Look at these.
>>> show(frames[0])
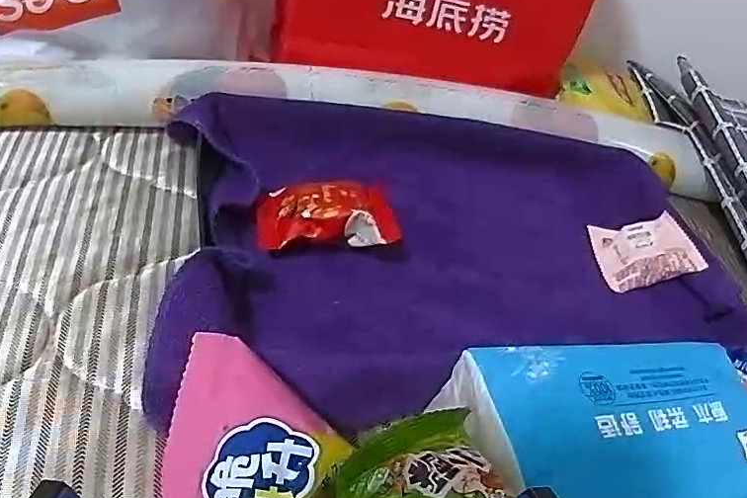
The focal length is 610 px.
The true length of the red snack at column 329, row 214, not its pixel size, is seven centimetres.
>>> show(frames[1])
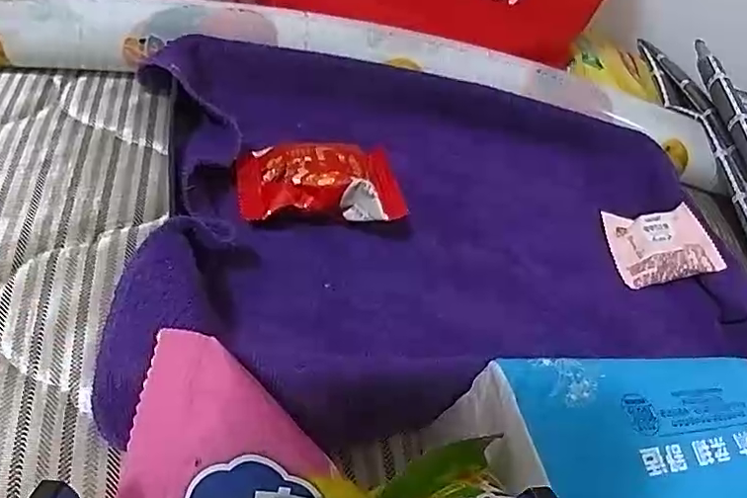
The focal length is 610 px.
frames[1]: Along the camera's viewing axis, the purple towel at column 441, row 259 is twenty-eight centimetres out.
